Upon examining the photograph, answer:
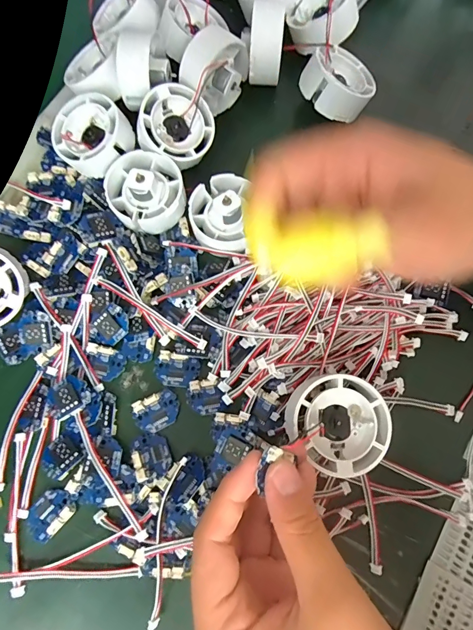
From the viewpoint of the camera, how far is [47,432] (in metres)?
0.241

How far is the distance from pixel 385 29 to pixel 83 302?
0.420 metres

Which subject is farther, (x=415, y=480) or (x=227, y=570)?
(x=415, y=480)

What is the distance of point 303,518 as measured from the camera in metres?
0.153

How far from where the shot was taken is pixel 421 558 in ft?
0.702

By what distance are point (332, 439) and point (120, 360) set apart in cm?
14.4

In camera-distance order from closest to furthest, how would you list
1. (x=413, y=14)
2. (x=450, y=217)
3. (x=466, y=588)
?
(x=450, y=217) < (x=466, y=588) < (x=413, y=14)

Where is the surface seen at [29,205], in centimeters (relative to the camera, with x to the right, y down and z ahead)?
(-15.3, -8.1, 27.9)

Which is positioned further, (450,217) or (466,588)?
(466,588)

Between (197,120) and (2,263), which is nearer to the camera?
(2,263)

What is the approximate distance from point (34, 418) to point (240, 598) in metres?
0.168

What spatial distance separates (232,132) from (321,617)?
1.109 ft

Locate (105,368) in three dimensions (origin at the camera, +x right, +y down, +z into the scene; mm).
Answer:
(-88, 36, 252)

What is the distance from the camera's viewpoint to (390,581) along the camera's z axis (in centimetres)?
21.3

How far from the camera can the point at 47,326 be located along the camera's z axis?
0.253 m

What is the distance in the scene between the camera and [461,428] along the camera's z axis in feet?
0.762

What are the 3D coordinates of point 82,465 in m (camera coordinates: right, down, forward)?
(-0.094, 0.092, 0.229)

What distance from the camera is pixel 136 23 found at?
0.291 metres

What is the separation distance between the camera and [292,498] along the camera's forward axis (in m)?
0.159

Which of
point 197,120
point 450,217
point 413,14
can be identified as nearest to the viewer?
point 450,217

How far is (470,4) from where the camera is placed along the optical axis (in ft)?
1.151
